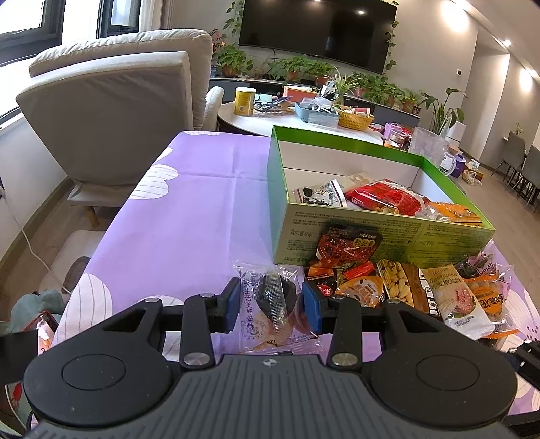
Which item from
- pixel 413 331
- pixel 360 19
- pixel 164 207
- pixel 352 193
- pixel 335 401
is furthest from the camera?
pixel 360 19

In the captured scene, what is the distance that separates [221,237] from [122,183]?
0.775 m

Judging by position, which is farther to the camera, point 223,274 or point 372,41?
point 372,41

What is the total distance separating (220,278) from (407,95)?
3144mm

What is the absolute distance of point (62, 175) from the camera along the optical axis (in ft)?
3.340

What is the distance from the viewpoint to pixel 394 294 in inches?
7.69

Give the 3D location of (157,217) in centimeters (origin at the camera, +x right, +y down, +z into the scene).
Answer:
(-12.0, -1.0, 25.4)

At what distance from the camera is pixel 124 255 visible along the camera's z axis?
20.6 cm

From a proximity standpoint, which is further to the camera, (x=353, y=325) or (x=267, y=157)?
(x=267, y=157)

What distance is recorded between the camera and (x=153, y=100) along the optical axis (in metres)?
0.509

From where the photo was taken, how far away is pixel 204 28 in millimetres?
1821

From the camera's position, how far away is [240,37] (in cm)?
193.0

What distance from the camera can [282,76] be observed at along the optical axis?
2181mm

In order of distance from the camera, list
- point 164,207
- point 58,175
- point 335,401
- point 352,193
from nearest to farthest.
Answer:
point 335,401
point 164,207
point 352,193
point 58,175

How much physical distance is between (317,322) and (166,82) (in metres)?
0.582

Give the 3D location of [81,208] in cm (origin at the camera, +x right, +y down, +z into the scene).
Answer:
(-90.7, -9.0, 97.6)

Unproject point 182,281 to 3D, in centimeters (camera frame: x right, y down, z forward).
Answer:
(-7.2, 4.4, 19.8)

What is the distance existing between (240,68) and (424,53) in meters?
2.175

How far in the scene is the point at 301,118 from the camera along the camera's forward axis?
3.306ft

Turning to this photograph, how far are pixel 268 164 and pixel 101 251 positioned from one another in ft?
0.791

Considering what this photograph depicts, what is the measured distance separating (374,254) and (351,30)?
275.3cm

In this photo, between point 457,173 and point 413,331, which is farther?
point 457,173

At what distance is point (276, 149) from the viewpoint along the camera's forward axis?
0.920 ft
